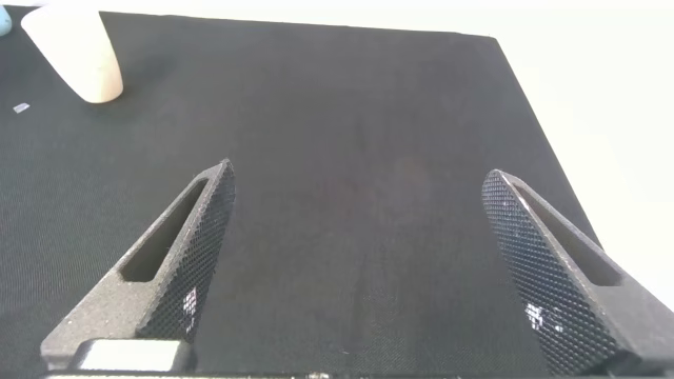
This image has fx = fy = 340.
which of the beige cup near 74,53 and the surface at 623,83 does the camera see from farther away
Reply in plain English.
Between the beige cup near 74,53 and the surface at 623,83, the one lying at greater depth is the surface at 623,83.
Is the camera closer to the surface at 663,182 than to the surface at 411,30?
yes
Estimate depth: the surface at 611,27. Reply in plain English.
The z-distance from the camera to the surface at 611,27 is 55.7 cm.
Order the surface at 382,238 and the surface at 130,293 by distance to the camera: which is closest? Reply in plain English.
When the surface at 382,238 and the surface at 130,293 are compared by distance to the camera, the closer is the surface at 130,293.
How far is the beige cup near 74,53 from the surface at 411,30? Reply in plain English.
Going straight from the beige cup near 74,53 to the surface at 411,30 covers 52.3 cm.
